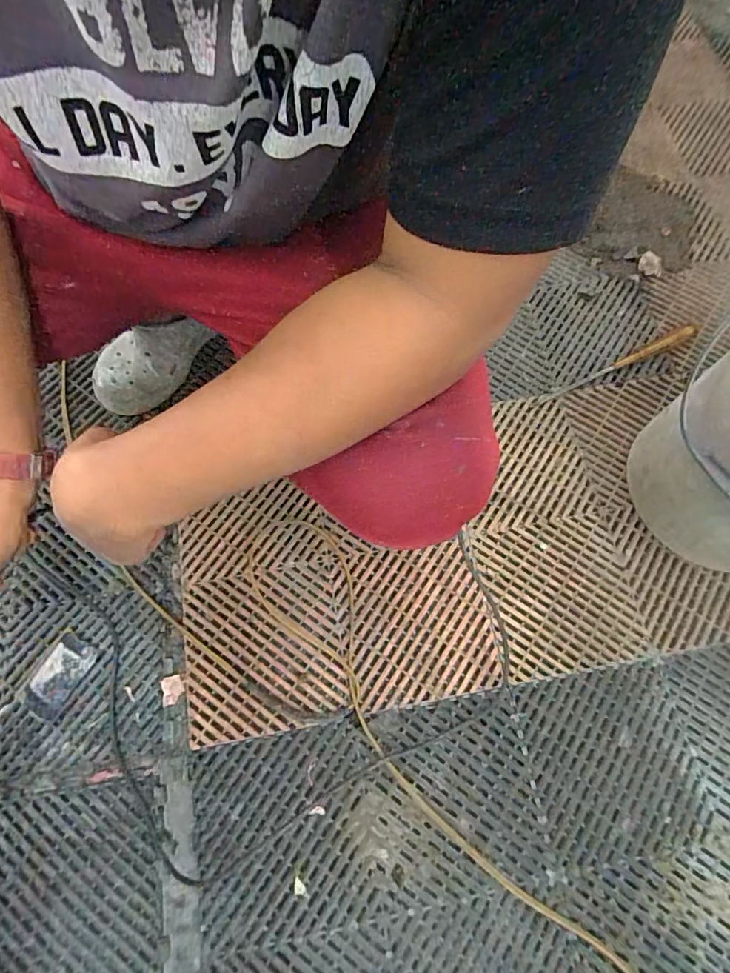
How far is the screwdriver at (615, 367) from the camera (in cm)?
73.8
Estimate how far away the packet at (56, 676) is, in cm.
58.6
